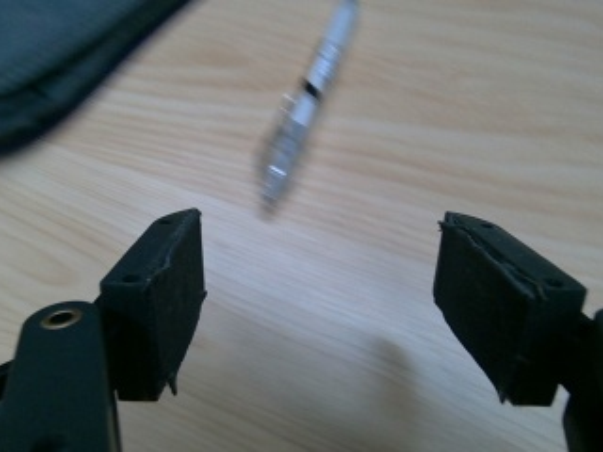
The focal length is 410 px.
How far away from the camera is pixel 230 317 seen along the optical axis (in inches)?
4.91

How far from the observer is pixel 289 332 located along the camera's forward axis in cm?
12.3

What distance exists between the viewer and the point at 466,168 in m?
0.162

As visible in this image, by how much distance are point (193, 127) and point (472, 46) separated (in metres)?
0.147

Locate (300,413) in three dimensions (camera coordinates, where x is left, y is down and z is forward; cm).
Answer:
(0.0, 5.1, 11.0)

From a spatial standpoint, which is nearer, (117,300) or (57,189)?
(117,300)

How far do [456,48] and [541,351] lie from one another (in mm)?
182

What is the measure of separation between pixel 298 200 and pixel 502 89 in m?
0.115

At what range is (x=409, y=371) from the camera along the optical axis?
0.387 feet

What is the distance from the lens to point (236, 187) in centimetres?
15.3

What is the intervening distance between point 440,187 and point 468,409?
0.078m

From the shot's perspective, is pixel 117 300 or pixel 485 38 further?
pixel 485 38

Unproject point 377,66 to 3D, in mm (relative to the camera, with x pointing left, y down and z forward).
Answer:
(-37, -77, 198)

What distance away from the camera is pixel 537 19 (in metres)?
0.227

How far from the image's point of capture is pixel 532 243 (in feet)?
0.473

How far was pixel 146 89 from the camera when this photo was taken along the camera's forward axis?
184mm

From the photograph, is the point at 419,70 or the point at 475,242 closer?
the point at 475,242
